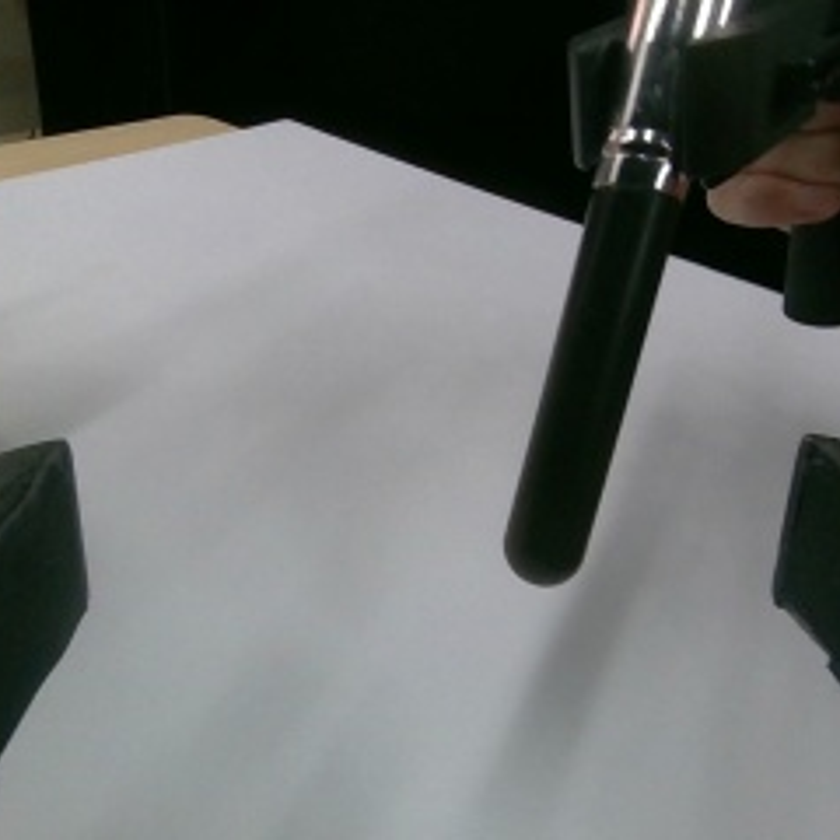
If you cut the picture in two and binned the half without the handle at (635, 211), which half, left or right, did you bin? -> Left.
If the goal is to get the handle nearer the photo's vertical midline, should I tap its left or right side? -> Right.
